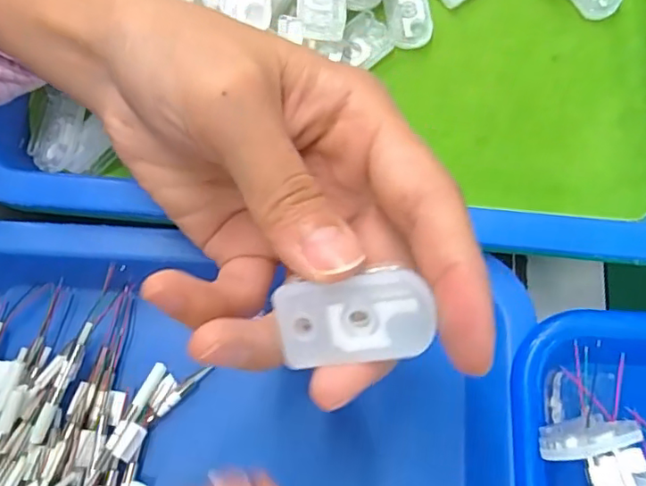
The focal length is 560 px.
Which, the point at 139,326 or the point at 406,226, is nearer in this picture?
the point at 406,226

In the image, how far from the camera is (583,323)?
0.221 meters

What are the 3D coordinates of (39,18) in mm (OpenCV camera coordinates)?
(-94, -74, 185)

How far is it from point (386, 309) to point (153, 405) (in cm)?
15.6

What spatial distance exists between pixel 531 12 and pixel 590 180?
0.293 feet

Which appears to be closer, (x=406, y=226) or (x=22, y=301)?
(x=406, y=226)

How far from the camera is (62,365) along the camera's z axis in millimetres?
234

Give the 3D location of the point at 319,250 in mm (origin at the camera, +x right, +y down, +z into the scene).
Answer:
(-1, 2, 130)

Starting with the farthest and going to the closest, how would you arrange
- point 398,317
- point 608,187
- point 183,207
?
1. point 608,187
2. point 183,207
3. point 398,317

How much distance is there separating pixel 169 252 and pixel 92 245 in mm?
34

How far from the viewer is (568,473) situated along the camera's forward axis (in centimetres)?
22.9

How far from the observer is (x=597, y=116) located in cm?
26.1

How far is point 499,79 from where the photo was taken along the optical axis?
26.6 cm

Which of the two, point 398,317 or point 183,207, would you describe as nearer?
point 398,317

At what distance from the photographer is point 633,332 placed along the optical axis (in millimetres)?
218

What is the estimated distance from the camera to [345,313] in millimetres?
132

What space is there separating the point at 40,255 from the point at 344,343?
6.50 inches

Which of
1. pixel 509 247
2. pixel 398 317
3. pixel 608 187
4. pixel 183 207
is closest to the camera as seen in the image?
pixel 398 317

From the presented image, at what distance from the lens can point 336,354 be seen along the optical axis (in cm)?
13.4

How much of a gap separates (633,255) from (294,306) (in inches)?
6.16

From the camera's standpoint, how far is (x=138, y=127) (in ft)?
0.553

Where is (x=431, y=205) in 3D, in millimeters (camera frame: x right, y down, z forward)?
(26, -9, 133)

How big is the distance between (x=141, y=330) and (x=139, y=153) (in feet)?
0.370
